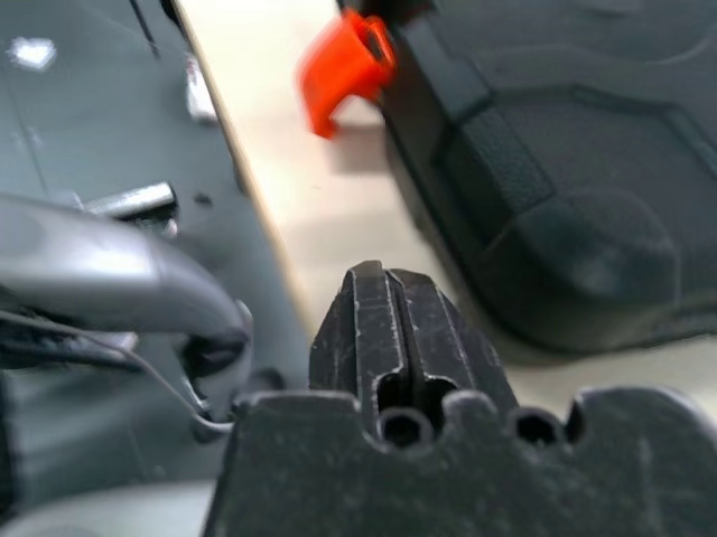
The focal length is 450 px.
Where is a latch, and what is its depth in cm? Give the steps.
Position in the image: (342, 69)
Opposite edges: (305, 110), (387, 28)
Apparent size = √((387 - 305)² + (110 - 28)²) = 116 px
True size ≈ 4.5 cm
Distance = focal length · true size / apparent size = 450 · 4.5 / 116 = 17.5 cm
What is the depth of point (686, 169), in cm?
13.0
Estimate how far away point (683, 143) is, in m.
0.134
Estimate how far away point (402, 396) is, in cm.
6.4
